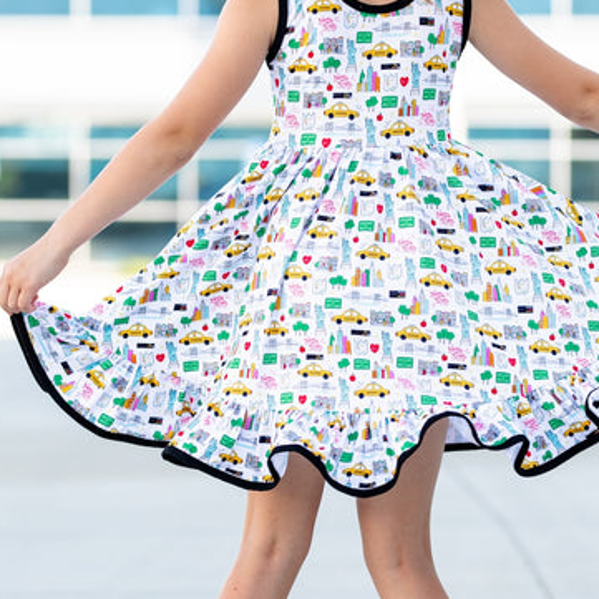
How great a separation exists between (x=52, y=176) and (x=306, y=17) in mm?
33969

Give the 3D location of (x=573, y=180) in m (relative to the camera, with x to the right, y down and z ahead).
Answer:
(5.19, -2.27, 36.83)

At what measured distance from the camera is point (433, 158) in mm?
3241

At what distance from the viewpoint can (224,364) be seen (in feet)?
10.6

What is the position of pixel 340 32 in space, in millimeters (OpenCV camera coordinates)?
(69, -442, 3213)

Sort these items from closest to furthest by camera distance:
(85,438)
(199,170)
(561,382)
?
(561,382), (85,438), (199,170)

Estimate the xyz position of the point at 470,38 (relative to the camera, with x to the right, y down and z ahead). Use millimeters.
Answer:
(295, -449, 3347)

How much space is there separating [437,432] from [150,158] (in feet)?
2.13

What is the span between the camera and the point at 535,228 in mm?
3261

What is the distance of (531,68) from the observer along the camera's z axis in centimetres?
333

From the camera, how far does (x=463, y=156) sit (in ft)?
10.8

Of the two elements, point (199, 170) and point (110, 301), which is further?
point (199, 170)

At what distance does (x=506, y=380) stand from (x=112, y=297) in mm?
679

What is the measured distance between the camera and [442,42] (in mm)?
3267

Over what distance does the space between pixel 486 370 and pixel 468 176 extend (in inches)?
13.7

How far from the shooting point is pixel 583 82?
132 inches

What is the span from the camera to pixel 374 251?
3122 mm

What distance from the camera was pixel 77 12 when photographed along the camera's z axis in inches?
1440

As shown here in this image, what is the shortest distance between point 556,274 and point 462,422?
31cm

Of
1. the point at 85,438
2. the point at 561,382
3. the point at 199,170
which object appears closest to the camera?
the point at 561,382

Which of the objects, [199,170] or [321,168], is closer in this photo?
[321,168]

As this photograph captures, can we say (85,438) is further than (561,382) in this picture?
Yes

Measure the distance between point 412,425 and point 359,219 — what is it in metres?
0.35
